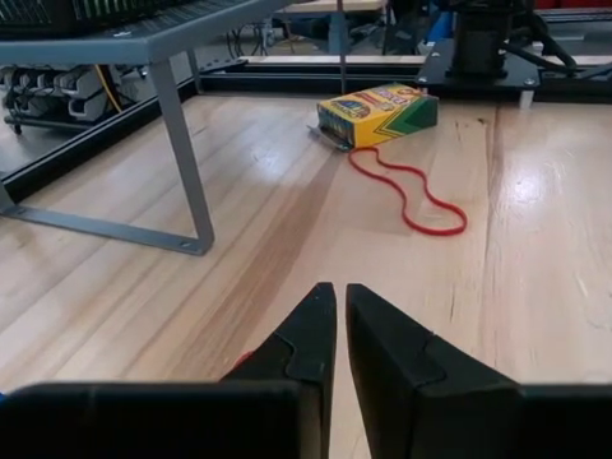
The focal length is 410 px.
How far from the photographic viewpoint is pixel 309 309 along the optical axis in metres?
0.09

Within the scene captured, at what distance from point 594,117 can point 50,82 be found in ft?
9.65

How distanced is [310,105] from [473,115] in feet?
0.61

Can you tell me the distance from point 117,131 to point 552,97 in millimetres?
473

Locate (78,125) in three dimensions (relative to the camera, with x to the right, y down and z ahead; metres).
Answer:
(-1.439, -0.656, 2.592)

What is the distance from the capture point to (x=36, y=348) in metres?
0.23

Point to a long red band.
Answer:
[411, 203]

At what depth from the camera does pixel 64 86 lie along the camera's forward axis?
2.46m

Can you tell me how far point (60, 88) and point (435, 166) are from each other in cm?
276.5

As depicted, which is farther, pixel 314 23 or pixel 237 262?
pixel 314 23

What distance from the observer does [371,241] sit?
275 millimetres

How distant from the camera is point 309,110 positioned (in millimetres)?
484

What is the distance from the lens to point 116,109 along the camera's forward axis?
2.64 m

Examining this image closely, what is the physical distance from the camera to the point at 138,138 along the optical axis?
18.44 inches

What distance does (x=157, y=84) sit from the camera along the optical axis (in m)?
0.22

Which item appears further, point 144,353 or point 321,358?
point 144,353

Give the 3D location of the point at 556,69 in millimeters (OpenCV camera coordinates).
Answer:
(270, -172, 442)

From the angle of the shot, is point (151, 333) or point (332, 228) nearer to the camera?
point (151, 333)
